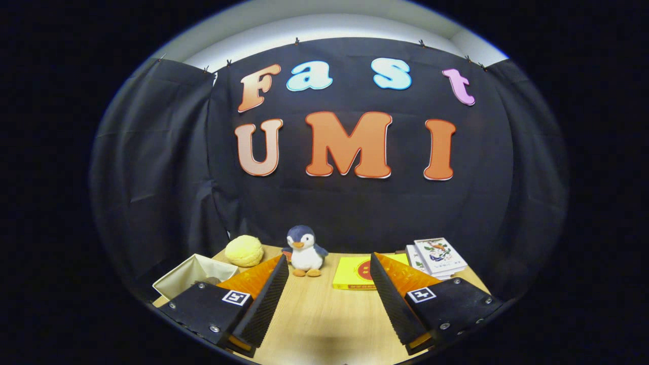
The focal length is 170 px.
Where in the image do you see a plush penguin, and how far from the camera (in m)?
(304, 251), 0.544 m

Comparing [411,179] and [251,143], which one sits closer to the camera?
[411,179]

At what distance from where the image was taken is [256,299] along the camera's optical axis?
70mm

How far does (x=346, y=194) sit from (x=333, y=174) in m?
0.113

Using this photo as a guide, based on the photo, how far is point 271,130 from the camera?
71.7 centimetres

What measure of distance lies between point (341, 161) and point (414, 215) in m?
0.416

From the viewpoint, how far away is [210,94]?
746 millimetres

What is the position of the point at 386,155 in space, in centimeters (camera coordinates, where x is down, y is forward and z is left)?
(-15.7, 63.2, -22.7)

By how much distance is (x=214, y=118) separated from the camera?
2.535 feet

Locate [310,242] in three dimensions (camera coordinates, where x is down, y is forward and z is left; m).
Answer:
(0.209, 0.546, 0.068)

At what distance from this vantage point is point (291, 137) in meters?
0.705

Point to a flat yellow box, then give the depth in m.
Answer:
[354, 274], 0.488 m

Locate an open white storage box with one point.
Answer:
(189, 276)

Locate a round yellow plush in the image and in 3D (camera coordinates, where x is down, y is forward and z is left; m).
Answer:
(245, 251), at (0.271, 0.537, 0.323)

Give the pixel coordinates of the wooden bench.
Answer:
[319, 319]

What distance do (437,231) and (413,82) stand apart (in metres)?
0.797

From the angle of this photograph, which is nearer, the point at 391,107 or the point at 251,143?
the point at 391,107

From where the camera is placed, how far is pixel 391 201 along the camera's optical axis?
2.199ft

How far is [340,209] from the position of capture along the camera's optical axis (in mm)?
735

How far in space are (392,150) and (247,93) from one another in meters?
0.850

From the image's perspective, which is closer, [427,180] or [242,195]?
[427,180]

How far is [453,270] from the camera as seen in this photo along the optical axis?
368mm
